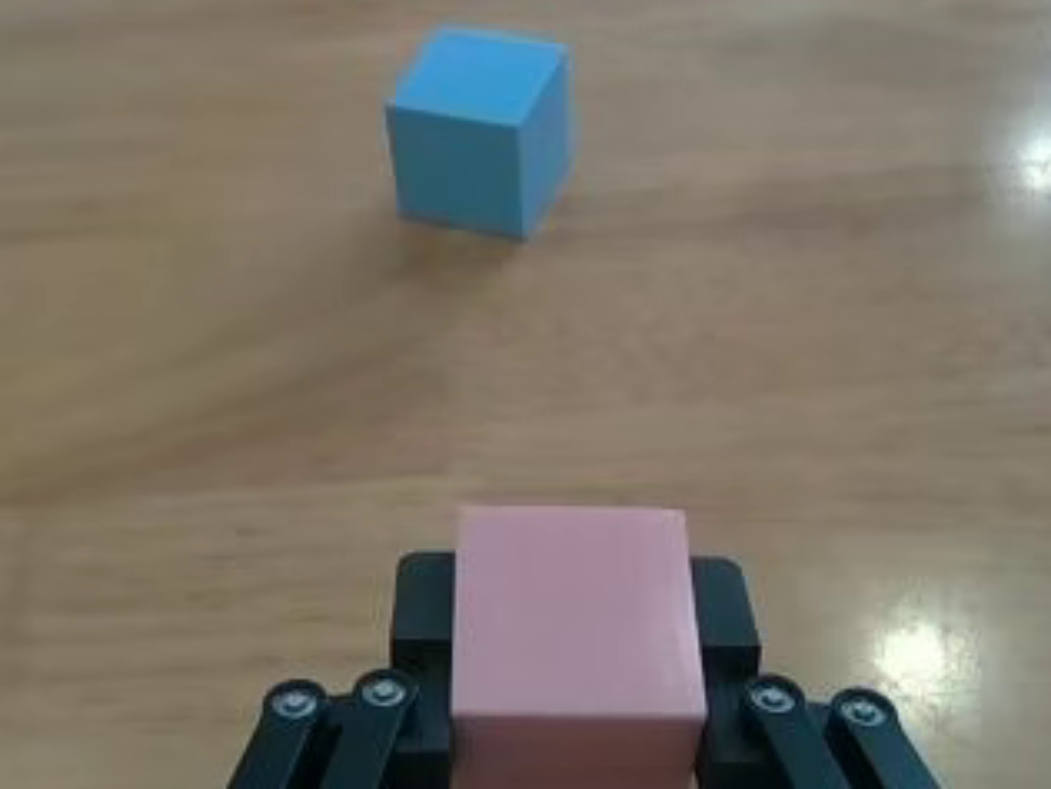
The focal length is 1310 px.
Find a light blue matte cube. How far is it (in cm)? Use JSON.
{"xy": [477, 121], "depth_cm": 26.2}
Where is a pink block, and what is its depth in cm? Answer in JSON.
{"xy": [580, 707], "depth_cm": 14.2}
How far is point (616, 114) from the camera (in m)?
0.310
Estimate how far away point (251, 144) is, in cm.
31.1
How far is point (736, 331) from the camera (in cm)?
25.4
